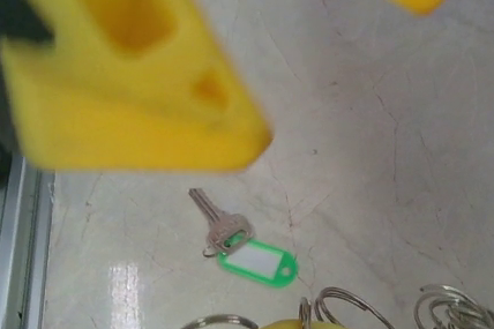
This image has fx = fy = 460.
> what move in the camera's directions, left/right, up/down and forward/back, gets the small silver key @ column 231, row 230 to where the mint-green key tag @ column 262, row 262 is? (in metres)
0.020 meters right, 0.018 meters down, 0.010 meters back
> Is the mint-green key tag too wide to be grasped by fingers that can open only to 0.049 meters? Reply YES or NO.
NO
